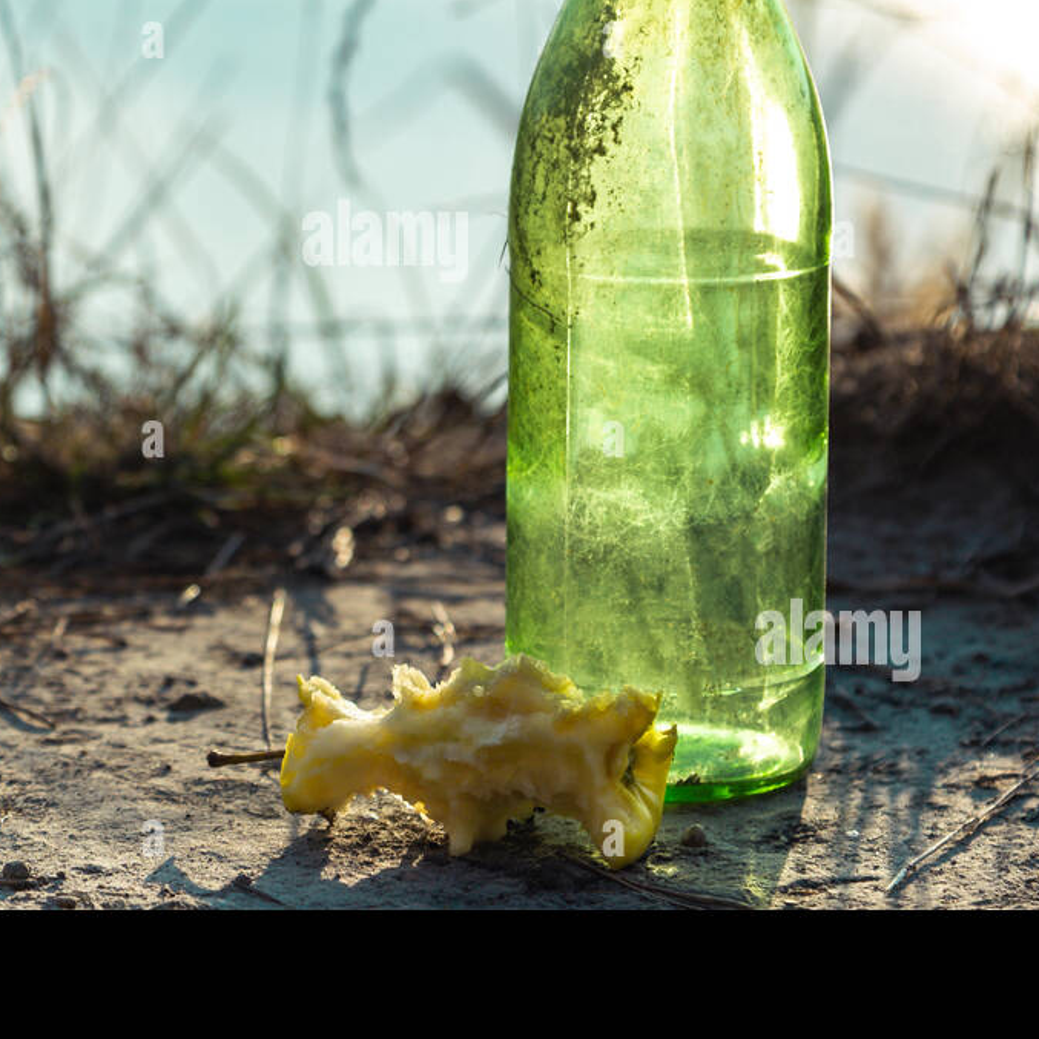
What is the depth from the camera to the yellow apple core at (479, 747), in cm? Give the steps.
Edge pixels: (287, 737), (671, 767)
Actual size parallel to the image plane ~ 8.0 cm
Size in pixels = sqrt((671 - 287)**2 + (767 - 737)**2) = 385 px
Focal length ~ 3500 px
Depth = focal length * actual size / size in pixels = 3500 * 8.0 / 385 = 72.7 cm
